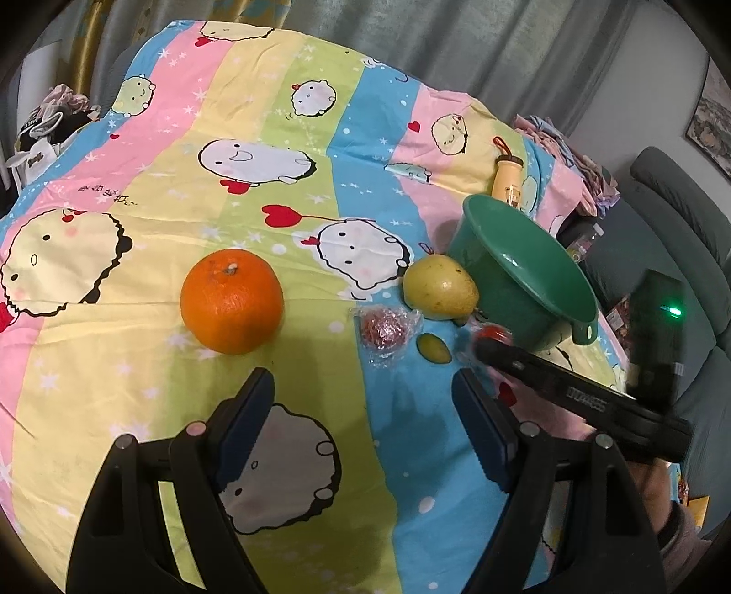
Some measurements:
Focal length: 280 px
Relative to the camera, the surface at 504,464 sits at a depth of 6.3 cm.
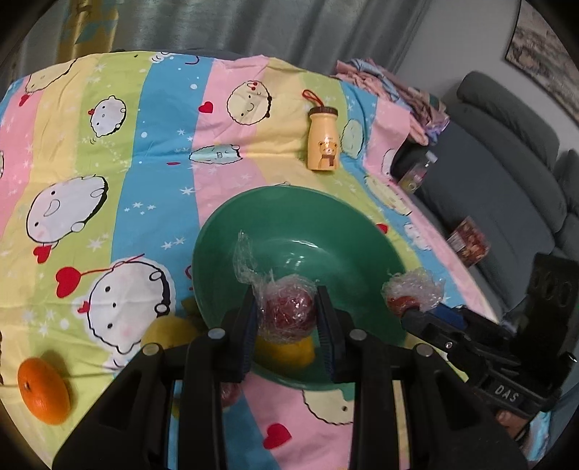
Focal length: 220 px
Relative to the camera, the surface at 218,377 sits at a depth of 6.1 cm.
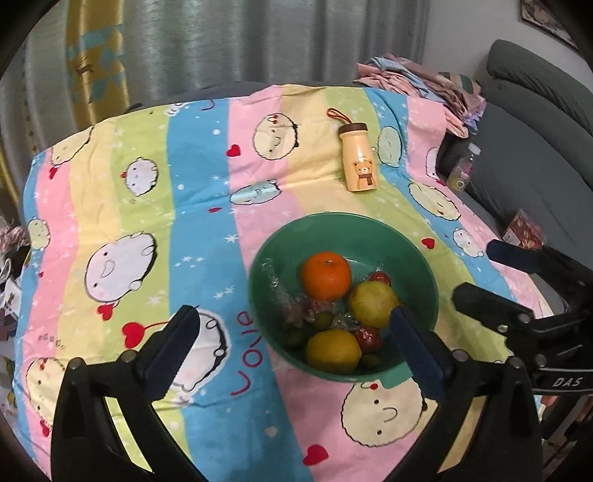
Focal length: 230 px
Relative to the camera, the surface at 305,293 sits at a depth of 27.7 cm.
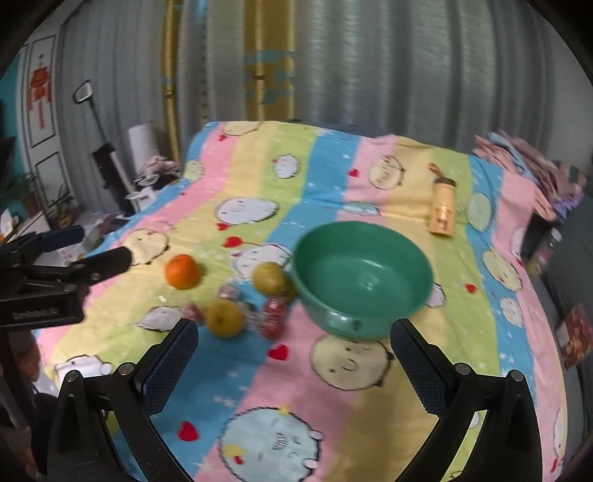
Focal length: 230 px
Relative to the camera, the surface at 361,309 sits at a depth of 33.5 cm.
